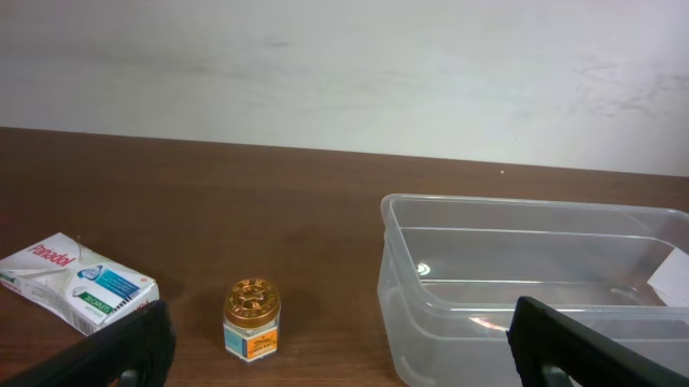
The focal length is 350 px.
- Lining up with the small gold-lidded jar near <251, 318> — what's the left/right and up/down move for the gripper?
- left 2.5 inches, down 4.3 inches
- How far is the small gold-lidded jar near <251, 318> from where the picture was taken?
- 9.4 inches
